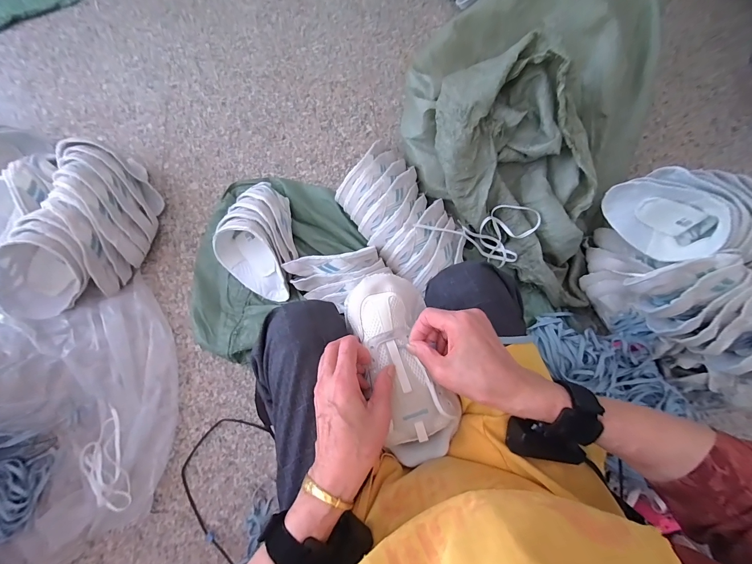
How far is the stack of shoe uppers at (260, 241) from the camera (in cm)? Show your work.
Edge pixels: (264, 181), (265, 298)
Real span ≈ 28.5 cm
Apparent span = sqrt((265 - 264)^2 + (298 - 181)^2) = 117 px
Focal length ≈ 320 px
Distance from the camera = focal length * real span / apparent span = 320 * 28.5 / 117 = 77.9 cm
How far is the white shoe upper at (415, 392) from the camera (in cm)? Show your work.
Edge pixels: (376, 273), (433, 459)
Real span ≈ 23.0 cm
Apparent span = sqrt((433 - 376)^2 + (459 - 273)^2) = 195 px
Distance from the camera = focal length * real span / apparent span = 320 * 23.0 / 195 = 37.7 cm
